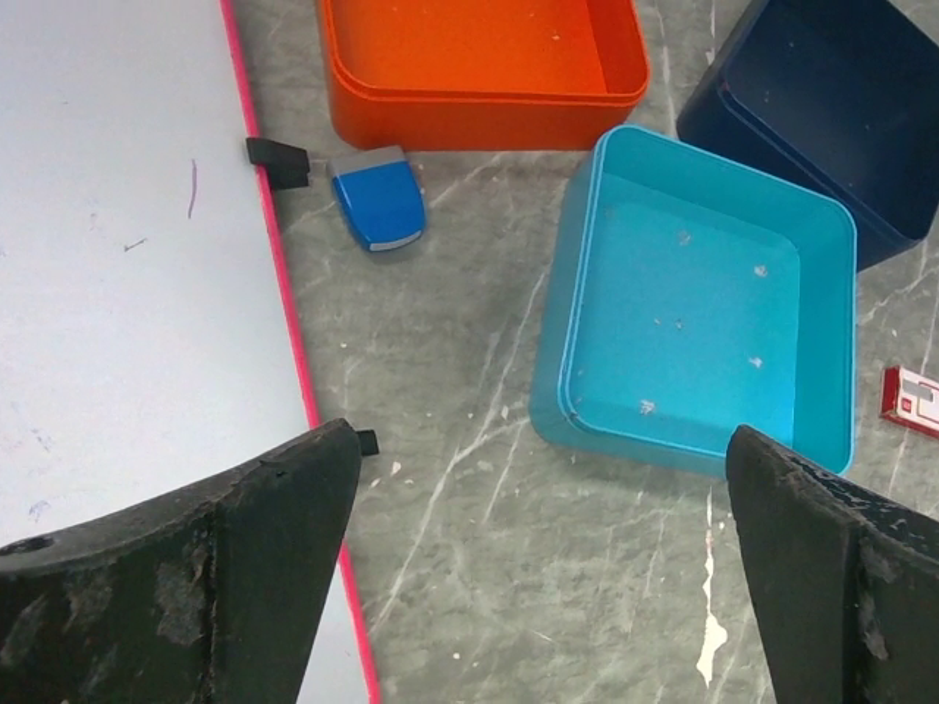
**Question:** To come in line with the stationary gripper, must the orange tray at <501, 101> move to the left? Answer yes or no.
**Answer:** No

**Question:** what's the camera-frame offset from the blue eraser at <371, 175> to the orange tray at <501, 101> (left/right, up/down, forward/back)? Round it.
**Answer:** Right: 7 centimetres / up: 4 centimetres / forward: 0 centimetres

